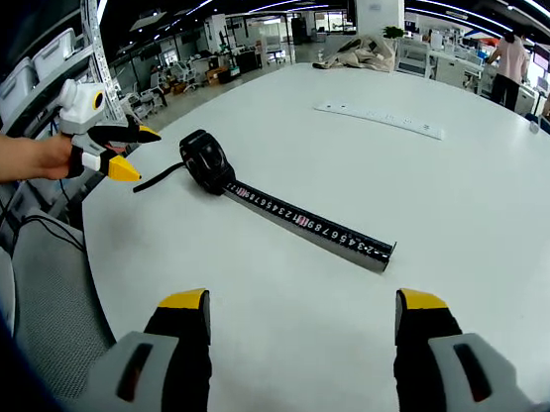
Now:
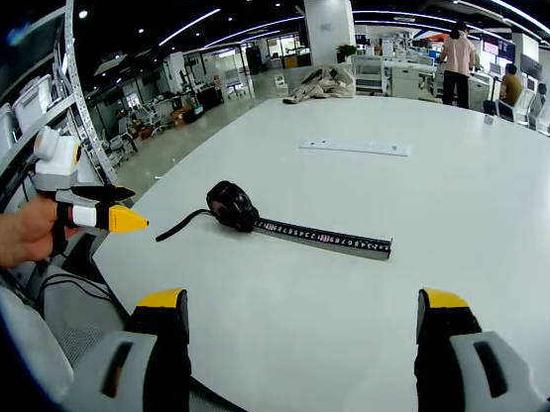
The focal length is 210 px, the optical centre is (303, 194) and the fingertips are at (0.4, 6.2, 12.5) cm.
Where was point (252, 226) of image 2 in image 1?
[222, 188]
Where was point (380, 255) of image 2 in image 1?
[374, 264]
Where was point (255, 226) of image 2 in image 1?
[226, 189]
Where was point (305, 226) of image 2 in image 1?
[281, 199]
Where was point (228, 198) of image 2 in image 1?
[196, 149]
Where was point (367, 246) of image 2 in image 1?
[357, 245]
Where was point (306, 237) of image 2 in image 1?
[280, 214]
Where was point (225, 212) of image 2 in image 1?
[193, 166]
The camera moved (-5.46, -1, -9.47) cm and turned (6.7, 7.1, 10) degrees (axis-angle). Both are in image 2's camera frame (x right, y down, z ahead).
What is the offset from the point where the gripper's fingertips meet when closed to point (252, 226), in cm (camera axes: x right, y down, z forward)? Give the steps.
In image 1: (222, 188)
Lens distortion: small
Without the rotation = (222, 188) rotated by (-6.7, -7.1, -10) degrees = (192, 230)
Disparity in x = 192 - 252 = -60 px
Pixels from centre = 192 - 303 = -111 px
Depth = (focal length × move right - pixels from centre × move ahead) / disparity = (210 × (-5.46) - (-111) × (-9.47)) / (-60) = (-1146.6 - 1051.17) / (-60) = -2197.77 / (-60) = 36.6 cm
Right of the camera ≈ -9.3 cm
Down from the camera ≈ 5.7 cm
Offset = (right, down, depth) - fingertips = (-9.3, 5.7, 36.6) - (0.4, 6.2, 12.5) = (-9.7, -0.5, 24.1) cm
Between the fingers? no
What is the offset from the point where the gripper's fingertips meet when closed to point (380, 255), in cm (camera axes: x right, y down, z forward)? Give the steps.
In image 1: (374, 264)
Lens distortion: too large to triangulate
Estimated depth ≈ 28.2 cm
Right of the camera ≈ 11.1 cm
Down from the camera ≈ 8.9 cm
Offset = (right, down, depth) - fingertips = (11.1, 8.9, 28.2) - (0.4, 6.2, 12.5) = (10.7, 2.7, 15.7) cm
Between the fingers? no
